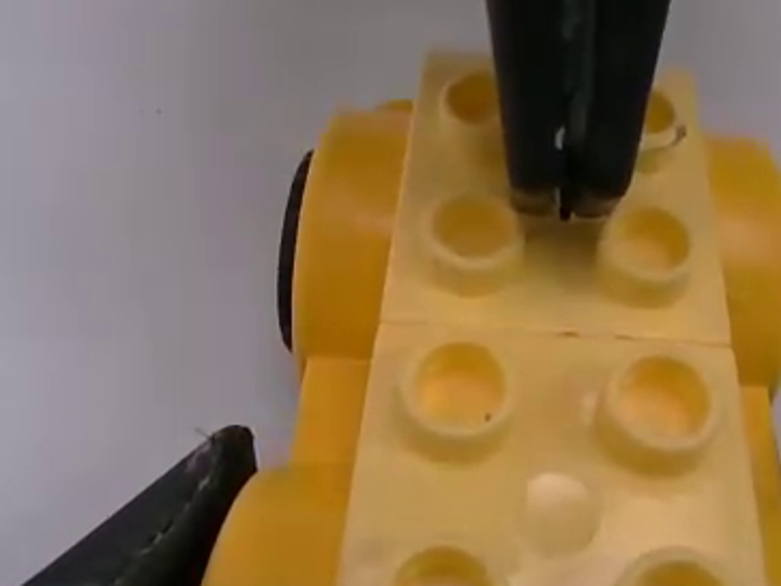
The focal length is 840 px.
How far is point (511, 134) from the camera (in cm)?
7.2
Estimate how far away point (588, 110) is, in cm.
7.0
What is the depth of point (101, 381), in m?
0.109
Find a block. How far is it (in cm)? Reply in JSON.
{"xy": [554, 526], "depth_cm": 6.2}
